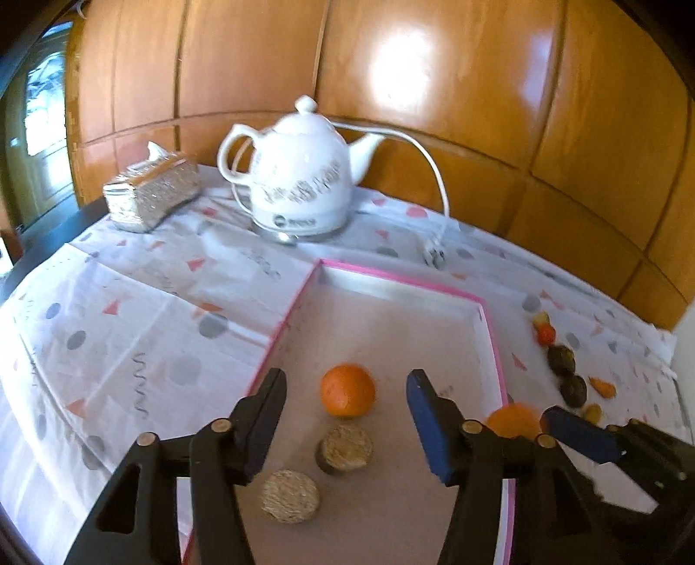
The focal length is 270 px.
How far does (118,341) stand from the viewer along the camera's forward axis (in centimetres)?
19.4

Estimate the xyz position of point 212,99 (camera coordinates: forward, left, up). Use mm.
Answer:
(395, 283, 435)

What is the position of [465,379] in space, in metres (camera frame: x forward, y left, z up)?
(0.217, -0.109, -0.070)

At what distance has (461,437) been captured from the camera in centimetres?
7.2

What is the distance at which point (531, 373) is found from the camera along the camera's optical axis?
0.23 m

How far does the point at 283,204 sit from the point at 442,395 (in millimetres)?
278

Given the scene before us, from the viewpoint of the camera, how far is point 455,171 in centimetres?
38.5

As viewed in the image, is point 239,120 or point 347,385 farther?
point 239,120

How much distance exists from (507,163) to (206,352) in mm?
500

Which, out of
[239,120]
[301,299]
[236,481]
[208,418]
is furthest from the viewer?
[239,120]

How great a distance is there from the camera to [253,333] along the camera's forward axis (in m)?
0.23

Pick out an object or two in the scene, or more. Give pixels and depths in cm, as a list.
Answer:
- orange [347, 390]: 15.9 cm
- white kettle [304, 177]: 29.4 cm
- glittery tissue box [152, 195]: 32.7 cm
- shallow pink-rimmed tray [391, 277]: 27.5 cm

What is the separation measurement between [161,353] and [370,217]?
0.36m

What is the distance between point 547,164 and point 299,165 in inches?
16.02

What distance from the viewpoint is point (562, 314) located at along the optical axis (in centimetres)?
30.0

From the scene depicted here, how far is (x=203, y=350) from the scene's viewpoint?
208 millimetres

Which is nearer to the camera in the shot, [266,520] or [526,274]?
[266,520]

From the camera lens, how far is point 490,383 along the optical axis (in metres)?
0.20
